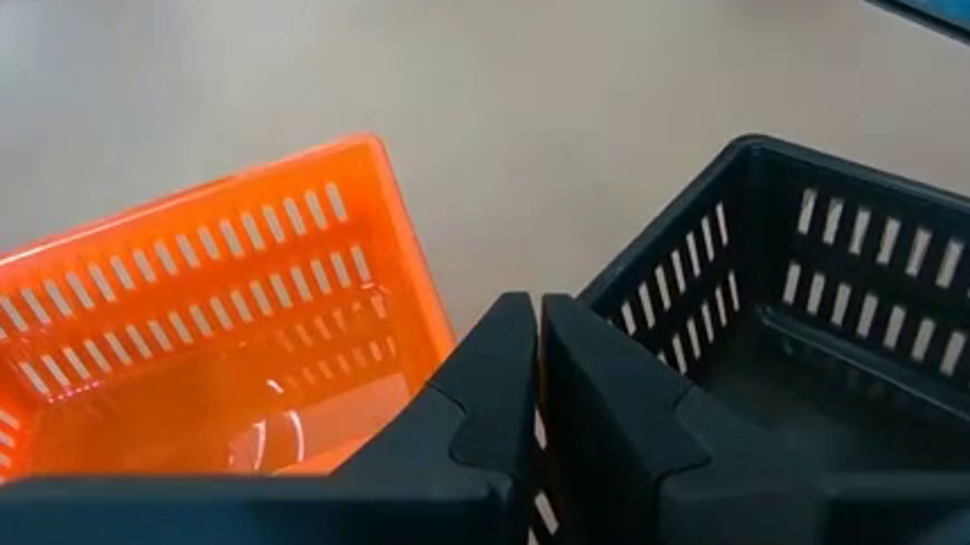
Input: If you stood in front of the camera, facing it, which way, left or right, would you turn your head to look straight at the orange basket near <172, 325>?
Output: right
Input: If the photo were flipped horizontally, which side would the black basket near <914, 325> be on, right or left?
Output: left
